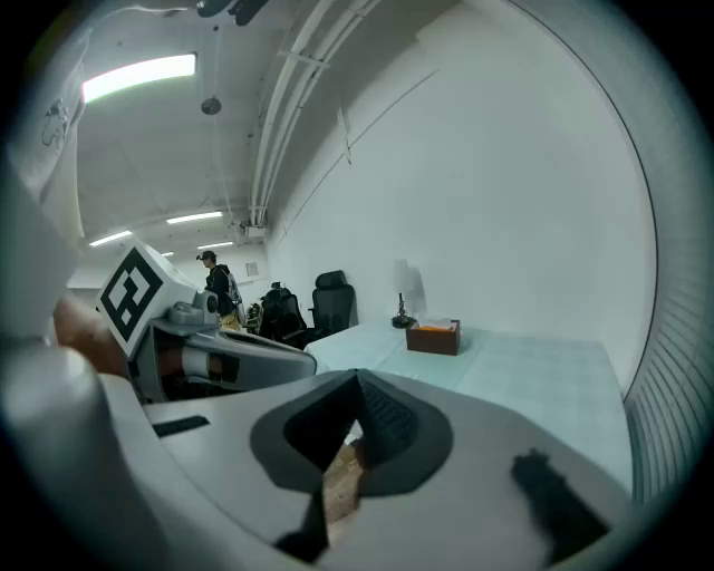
Between pixel (273, 209) and pixel (329, 133), the lens is nearest to pixel (329, 133).
The distance between the lens and pixel (455, 287) is 0.75 m.
From the look of it, pixel (201, 247) is 3.79 m from the camera.
Comparing how far pixel (369, 225) and pixel (208, 225) are from the camera, the farther is pixel (208, 225).
The camera is separated from pixel (231, 170) by 2.22 m.
The estimated distance from pixel (208, 225) to pixel (273, 209) is 2.05 m.
